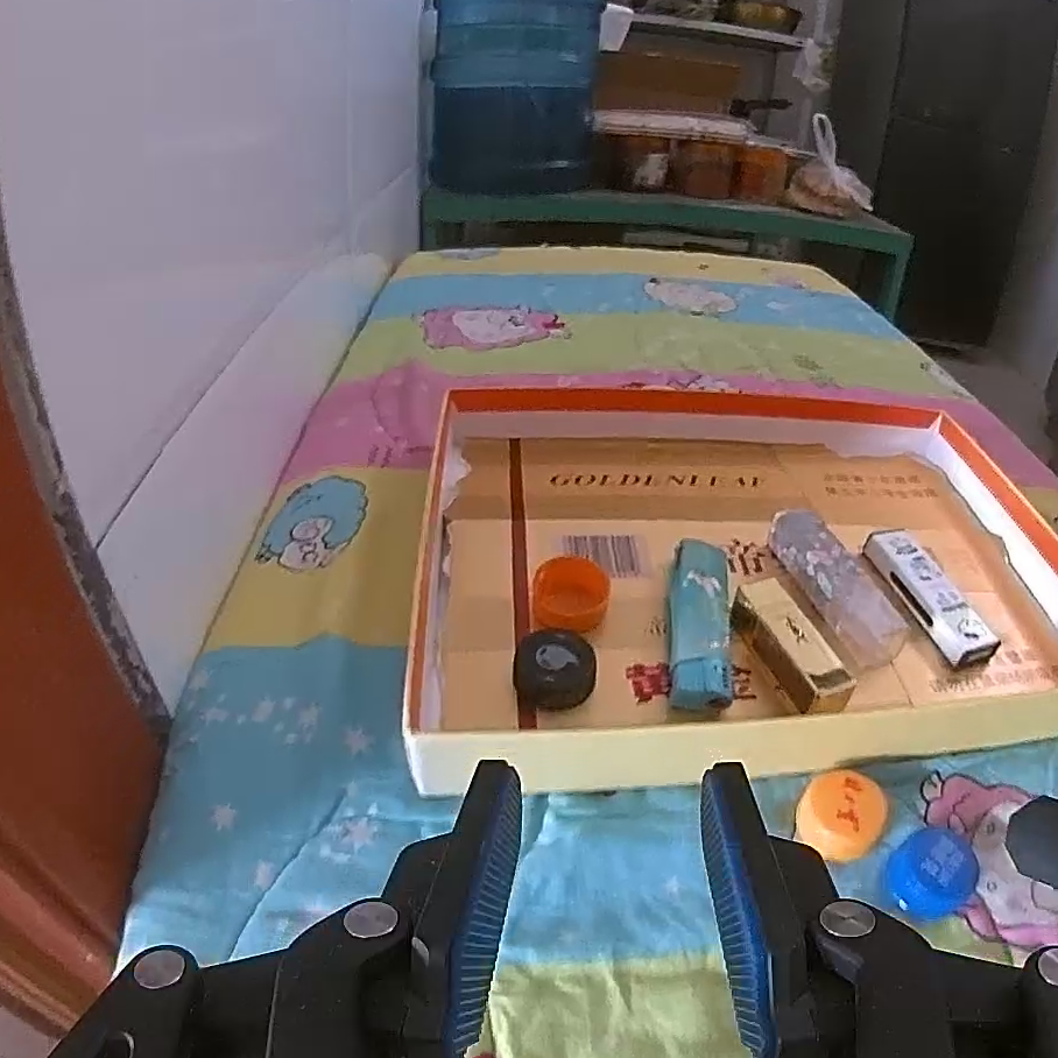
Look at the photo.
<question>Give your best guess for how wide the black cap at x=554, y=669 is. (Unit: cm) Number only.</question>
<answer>2.9</answer>
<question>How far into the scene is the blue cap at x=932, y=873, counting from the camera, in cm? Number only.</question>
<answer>19.7</answer>
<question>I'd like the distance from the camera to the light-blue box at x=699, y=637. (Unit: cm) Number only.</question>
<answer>26.6</answer>
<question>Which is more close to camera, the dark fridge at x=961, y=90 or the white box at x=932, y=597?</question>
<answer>white box</answer>
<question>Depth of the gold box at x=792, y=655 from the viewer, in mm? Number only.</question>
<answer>257</answer>
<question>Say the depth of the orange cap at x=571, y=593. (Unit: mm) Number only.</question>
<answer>287</answer>
